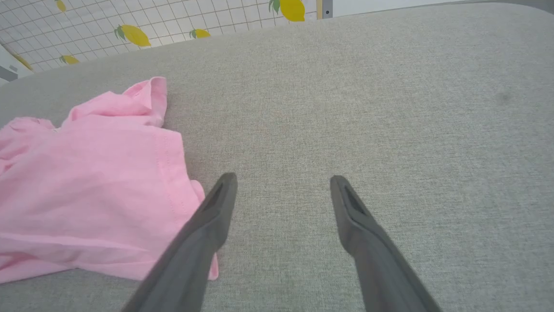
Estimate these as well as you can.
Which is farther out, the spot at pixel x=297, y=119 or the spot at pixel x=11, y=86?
spot at pixel x=11, y=86
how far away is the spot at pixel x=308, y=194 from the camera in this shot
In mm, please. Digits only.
179
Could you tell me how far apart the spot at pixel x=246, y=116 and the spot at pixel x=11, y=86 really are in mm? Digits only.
465
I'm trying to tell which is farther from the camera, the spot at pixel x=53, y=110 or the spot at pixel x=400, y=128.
spot at pixel x=53, y=110
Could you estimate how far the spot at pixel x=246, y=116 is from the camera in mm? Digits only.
237
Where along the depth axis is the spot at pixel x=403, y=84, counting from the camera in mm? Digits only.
233
